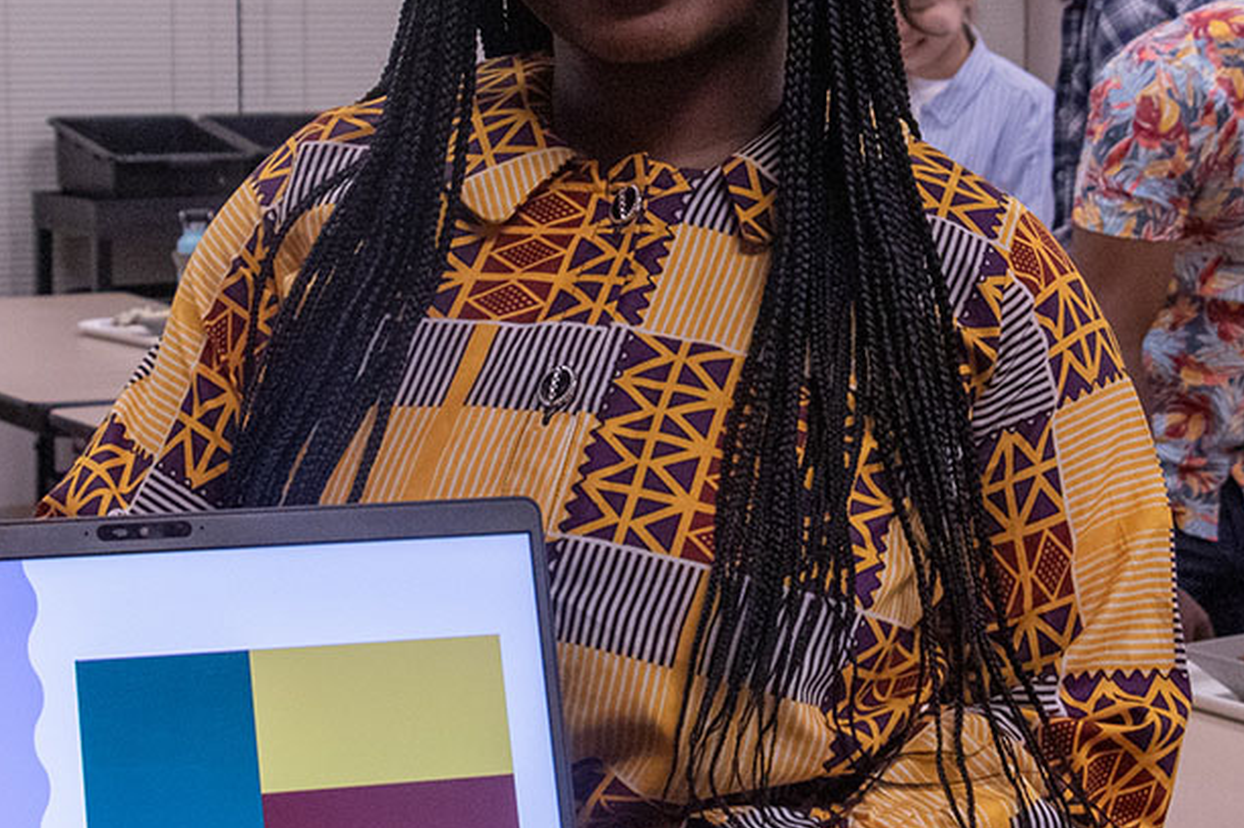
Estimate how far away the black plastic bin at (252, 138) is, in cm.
674.6
